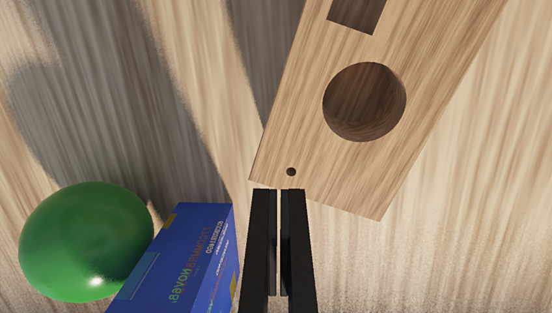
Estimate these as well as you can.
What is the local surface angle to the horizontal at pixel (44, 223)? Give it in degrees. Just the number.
50

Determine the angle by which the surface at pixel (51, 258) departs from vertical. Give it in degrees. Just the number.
67

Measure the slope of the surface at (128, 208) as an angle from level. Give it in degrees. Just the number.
88

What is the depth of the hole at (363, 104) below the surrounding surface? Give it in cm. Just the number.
2.4

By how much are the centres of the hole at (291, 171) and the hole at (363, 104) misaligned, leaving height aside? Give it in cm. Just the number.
3.8

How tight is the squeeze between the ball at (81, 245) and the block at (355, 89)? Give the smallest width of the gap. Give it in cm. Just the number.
7.9

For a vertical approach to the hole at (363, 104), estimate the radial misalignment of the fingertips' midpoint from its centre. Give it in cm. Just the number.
3.6

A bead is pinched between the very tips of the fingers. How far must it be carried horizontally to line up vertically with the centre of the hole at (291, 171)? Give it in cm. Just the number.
0.5

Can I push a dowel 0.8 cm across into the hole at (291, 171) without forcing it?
No.

